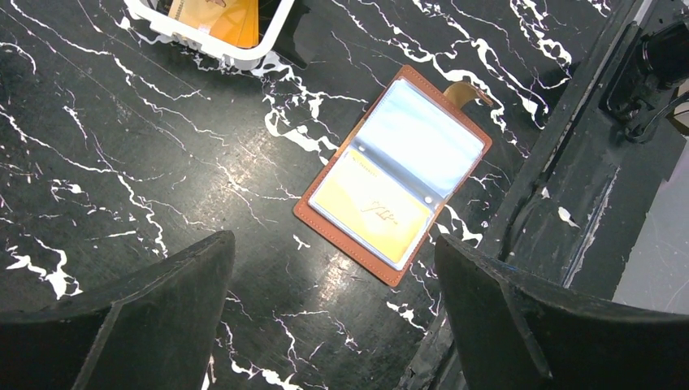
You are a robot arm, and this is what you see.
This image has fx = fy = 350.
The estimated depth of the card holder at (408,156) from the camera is twenty-nine centimetres.
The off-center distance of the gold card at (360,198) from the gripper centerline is two centimetres right.
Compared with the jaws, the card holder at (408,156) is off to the right.
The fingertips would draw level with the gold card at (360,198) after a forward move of ten centimetres.
